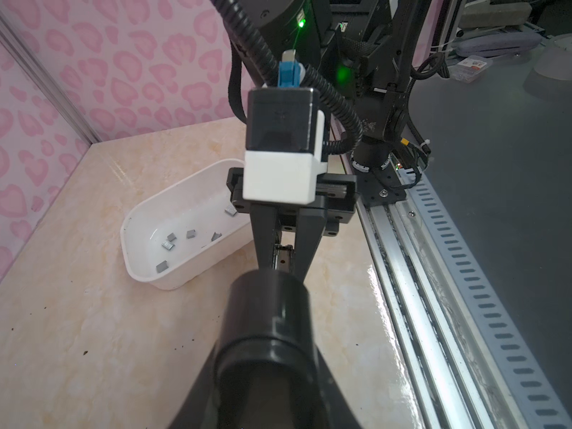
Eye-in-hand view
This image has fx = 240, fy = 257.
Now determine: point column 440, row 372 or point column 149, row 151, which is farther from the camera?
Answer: point column 149, row 151
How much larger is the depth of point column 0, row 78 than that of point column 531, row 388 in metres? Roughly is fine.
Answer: approximately 0.21 m
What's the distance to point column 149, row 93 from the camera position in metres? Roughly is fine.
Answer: approximately 0.66 m
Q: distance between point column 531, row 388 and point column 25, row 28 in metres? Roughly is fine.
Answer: approximately 1.08 m
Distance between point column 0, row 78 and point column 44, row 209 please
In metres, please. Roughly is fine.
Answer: approximately 0.29 m
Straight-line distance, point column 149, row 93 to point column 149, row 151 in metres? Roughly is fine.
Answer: approximately 0.17 m
